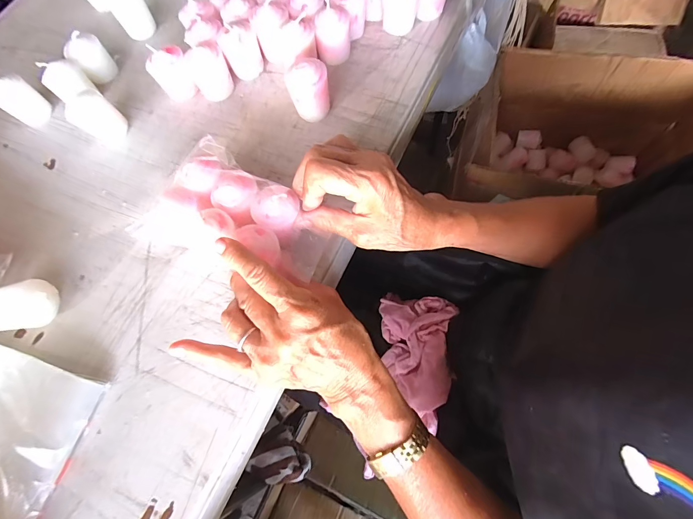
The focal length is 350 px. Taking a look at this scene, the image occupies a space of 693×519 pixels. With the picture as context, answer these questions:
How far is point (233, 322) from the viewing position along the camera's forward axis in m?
0.241

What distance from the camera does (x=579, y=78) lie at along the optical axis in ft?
2.000

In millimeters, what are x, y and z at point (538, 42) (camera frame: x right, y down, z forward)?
(558, -632, 1024)

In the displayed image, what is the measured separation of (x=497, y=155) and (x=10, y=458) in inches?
33.72

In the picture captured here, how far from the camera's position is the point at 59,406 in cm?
26.2

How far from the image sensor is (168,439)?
25.7 cm

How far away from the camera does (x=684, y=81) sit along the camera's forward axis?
573 mm

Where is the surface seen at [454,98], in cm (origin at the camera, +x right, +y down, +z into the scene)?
(18.7, -28.1, 61.2)

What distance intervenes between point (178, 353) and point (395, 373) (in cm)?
24.4

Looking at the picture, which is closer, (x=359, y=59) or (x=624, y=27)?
(x=359, y=59)

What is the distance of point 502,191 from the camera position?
21.52 inches

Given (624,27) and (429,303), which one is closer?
(429,303)

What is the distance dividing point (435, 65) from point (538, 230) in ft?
0.682

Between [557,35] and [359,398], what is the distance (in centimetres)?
123.2

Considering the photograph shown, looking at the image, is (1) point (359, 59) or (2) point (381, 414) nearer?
(2) point (381, 414)

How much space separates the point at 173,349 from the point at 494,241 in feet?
0.866

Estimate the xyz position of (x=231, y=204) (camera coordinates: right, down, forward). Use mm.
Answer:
(-91, -43, 277)

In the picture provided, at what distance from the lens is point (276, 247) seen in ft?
0.856

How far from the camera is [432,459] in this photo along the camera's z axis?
251 mm

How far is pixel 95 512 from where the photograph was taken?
0.243 m

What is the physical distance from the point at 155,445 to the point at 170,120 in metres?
0.308

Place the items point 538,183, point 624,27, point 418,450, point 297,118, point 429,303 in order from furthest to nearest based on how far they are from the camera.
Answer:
point 624,27 > point 538,183 > point 429,303 > point 297,118 > point 418,450

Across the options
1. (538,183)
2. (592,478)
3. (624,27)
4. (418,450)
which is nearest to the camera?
(592,478)
